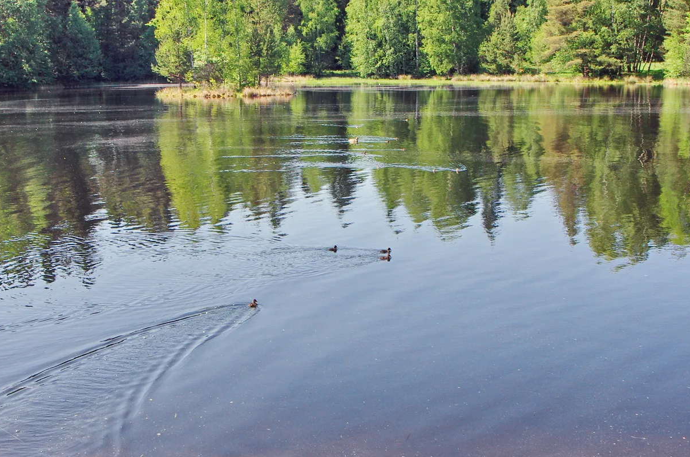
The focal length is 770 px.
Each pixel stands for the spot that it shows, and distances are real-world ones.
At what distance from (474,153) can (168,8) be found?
51779 mm

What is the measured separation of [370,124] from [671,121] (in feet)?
51.8

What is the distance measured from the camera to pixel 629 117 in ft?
144

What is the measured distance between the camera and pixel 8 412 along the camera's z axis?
857cm

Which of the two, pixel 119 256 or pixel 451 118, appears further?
pixel 451 118

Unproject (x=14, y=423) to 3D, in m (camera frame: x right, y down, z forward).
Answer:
(-3.64, 2.14, 8.33)

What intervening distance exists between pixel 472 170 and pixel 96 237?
540 inches

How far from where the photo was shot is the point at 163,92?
72.6m

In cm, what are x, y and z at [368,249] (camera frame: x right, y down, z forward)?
(48, 45, 1601)

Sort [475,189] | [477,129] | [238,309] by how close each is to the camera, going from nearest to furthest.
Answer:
[238,309]
[475,189]
[477,129]

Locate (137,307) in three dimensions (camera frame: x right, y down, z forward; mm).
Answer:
(-3290, 1252, 12076)

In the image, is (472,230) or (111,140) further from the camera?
(111,140)

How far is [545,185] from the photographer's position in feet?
77.0

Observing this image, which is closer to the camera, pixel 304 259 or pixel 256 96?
pixel 304 259

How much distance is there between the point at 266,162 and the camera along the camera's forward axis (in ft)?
93.7

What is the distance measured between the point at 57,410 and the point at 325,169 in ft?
62.0

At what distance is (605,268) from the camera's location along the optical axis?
1456 cm

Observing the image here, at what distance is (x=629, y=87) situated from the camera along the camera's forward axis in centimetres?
7598

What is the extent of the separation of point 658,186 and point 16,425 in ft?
64.3

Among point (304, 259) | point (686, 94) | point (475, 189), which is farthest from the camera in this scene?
point (686, 94)

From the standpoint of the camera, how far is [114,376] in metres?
9.59

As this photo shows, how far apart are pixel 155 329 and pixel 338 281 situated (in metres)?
3.78

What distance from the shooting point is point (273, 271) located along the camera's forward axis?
14.3m
